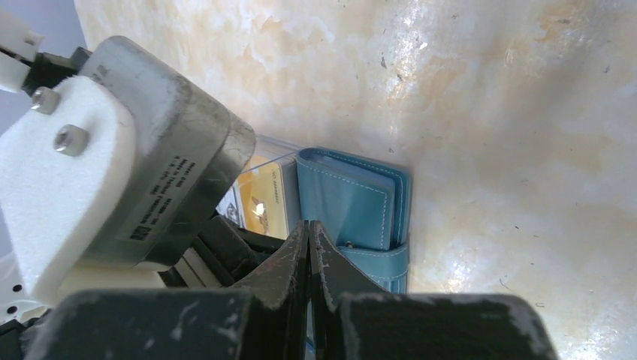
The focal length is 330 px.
From where the picture was taken, the surface at column 408, row 29 is about 14.8 centimetres away.
Along the camera's viewing axis, the surface at column 327, row 60 is 18.6 centimetres out.
The z-distance from the camera to the surface at column 202, row 140 is 7.7 centimetres.
The surface at column 609, row 170 has a depth from the camera of 11.6 centimetres.
Out of the surface at column 433, row 217 and the surface at column 456, row 112, the one further from the camera is the surface at column 433, row 217.
The surface at column 593, row 109 is at a depth of 11.3 centimetres.
The distance from the surface at column 327, row 60 to the surface at column 408, row 29 is 5.3 centimetres.
